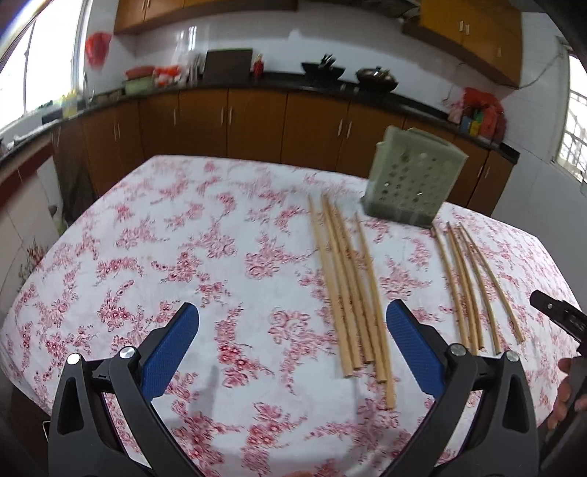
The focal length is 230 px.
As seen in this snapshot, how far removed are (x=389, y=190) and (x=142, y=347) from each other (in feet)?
1.09

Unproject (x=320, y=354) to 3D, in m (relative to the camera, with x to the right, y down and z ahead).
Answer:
(0.022, 0.095, 0.166)

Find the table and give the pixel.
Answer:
(183, 257)

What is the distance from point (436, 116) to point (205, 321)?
223.7cm

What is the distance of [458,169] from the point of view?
259mm

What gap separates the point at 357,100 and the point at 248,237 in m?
1.28

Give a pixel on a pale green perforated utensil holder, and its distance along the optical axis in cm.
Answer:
(410, 180), 28.8 cm

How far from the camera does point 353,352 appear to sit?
0.17 m

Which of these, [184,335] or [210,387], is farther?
[210,387]

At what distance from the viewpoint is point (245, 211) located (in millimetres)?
304

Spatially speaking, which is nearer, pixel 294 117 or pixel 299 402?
pixel 299 402

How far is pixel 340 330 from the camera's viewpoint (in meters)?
0.18

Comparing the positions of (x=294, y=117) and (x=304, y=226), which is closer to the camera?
(x=304, y=226)

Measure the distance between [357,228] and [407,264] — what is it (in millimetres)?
86

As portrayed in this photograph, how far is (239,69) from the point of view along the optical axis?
143.5cm

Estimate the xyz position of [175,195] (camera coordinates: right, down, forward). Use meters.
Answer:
(-0.183, -0.068, 0.317)

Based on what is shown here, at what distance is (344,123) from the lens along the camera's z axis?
4.070ft

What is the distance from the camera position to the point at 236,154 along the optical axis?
1.44m

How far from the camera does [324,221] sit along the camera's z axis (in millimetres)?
309
